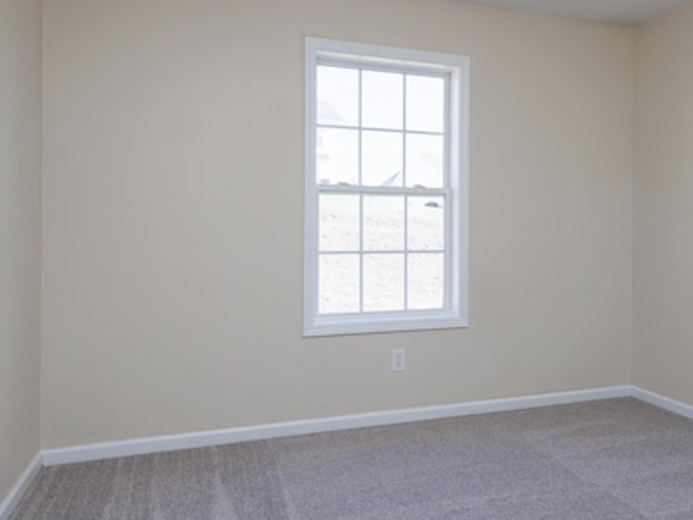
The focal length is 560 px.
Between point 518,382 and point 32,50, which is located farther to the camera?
point 518,382

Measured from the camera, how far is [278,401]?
10.5 feet

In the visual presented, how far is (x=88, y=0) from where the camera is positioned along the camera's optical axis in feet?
9.31

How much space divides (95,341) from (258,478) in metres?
1.09

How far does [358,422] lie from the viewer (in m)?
3.30

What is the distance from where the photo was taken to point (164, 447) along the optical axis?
3.03m

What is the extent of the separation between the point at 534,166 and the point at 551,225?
418 mm

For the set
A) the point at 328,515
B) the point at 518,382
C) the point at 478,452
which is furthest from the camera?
the point at 518,382

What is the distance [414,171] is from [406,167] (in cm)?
6

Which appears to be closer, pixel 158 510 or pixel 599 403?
pixel 158 510

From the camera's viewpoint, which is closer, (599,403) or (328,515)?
(328,515)

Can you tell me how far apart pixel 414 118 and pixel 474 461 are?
201cm

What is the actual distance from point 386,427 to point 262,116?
6.30ft

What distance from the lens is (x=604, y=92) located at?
145 inches

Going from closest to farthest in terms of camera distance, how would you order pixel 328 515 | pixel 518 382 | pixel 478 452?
pixel 328 515, pixel 478 452, pixel 518 382

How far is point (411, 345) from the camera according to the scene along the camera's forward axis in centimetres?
339

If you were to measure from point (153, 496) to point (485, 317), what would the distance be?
209 cm

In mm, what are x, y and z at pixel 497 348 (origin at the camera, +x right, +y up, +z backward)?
(985, -570, -3543)

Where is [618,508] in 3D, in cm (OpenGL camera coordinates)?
(115, -104, -228)

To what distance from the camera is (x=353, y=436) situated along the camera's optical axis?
125 inches

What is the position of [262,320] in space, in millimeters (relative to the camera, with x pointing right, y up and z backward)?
(-455, -331, -3144)

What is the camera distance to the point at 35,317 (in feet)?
9.09

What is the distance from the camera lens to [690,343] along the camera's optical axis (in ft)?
10.9
